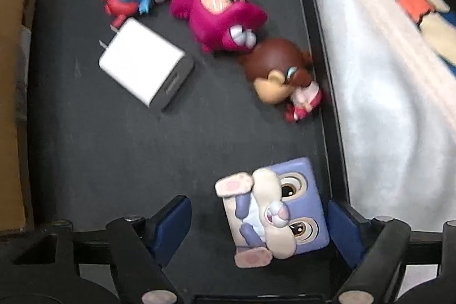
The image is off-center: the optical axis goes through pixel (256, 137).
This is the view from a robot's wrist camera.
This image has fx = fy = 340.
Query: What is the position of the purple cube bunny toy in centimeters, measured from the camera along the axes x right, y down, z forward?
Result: (0.7, 3.5, 12.6)
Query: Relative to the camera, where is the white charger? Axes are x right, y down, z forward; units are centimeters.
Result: (-6.4, -3.2, 18.2)
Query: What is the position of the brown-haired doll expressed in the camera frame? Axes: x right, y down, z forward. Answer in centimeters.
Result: (1.2, -2.0, 15.9)
